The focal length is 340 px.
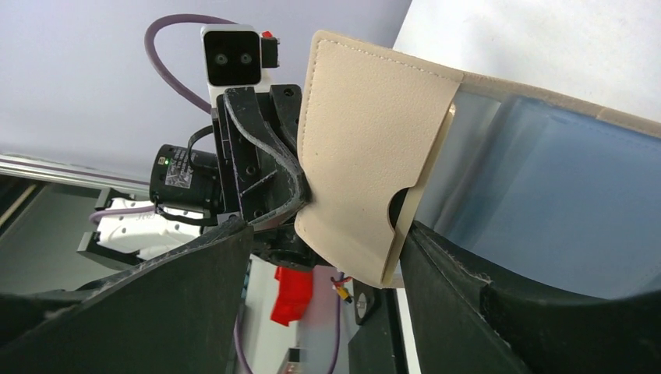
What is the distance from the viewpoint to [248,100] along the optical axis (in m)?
0.231

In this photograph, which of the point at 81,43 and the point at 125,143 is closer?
the point at 81,43

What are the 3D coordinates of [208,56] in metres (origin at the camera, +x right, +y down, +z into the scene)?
(-0.088, -0.095, 0.247)

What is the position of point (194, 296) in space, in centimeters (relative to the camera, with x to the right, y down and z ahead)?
(-3.4, 2.8, 8.5)

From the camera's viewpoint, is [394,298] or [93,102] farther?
[93,102]

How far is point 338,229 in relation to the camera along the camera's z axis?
146 millimetres

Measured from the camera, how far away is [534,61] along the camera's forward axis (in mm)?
214

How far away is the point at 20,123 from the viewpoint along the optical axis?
0.672m

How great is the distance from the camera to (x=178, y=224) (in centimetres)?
40.2

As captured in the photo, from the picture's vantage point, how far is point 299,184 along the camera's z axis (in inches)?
6.15

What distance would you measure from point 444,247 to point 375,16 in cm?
51.6

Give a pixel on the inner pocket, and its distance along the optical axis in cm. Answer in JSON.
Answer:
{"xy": [367, 147], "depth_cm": 12.3}

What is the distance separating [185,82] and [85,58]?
0.550 ft

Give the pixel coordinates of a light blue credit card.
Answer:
[545, 195]

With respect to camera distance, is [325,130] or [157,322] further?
[325,130]

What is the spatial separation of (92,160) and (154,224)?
46.7 centimetres

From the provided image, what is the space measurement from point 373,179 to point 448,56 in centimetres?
26.1

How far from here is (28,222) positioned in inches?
127.54

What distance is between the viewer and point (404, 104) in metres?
0.107
